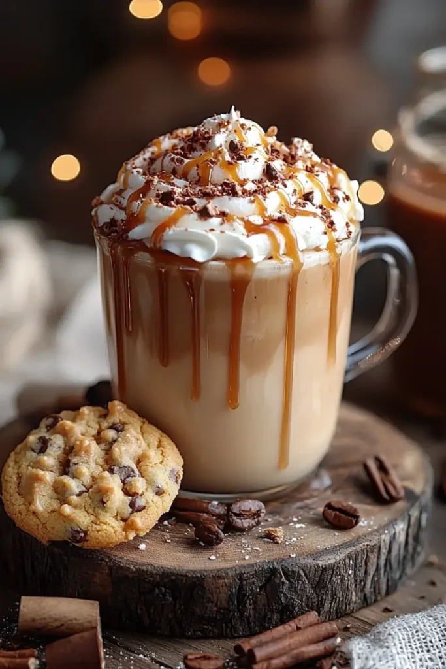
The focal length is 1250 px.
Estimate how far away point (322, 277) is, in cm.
45.4
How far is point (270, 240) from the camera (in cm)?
43.5
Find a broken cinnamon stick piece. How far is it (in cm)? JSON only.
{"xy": [278, 632], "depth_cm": 44.0}
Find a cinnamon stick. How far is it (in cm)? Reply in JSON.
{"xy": [292, 642], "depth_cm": 43.6}
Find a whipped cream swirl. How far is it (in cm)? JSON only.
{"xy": [229, 193], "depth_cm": 44.0}
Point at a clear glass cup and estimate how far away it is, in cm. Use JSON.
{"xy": [245, 355], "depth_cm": 45.4}
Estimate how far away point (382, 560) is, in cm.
46.9
